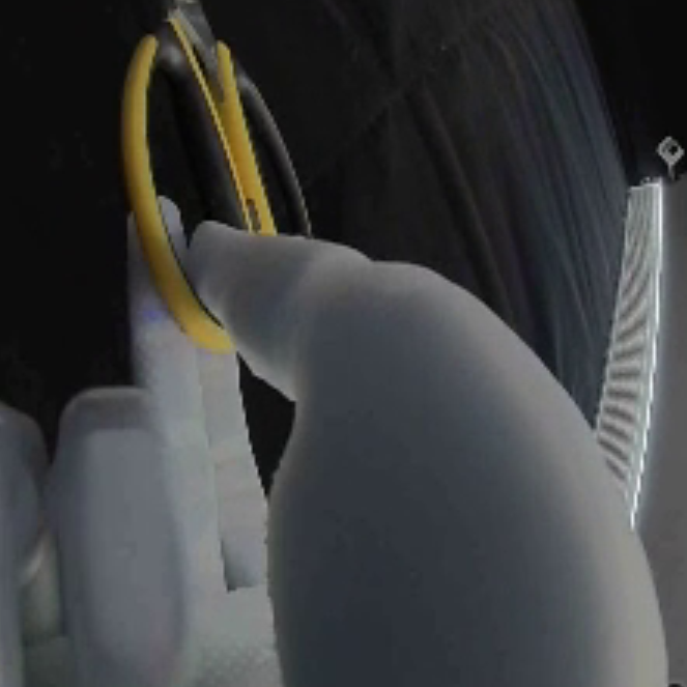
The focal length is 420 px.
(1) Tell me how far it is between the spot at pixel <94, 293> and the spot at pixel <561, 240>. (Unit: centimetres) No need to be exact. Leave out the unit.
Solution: 147
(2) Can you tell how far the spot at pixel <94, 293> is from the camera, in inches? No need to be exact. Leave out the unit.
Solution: 16
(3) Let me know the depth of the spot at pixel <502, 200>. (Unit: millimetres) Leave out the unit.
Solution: 1064
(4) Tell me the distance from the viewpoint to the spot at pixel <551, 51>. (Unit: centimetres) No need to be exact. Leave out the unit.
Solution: 152
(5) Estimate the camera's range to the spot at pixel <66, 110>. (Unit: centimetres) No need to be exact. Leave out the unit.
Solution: 38
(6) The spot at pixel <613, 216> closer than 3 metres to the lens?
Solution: yes
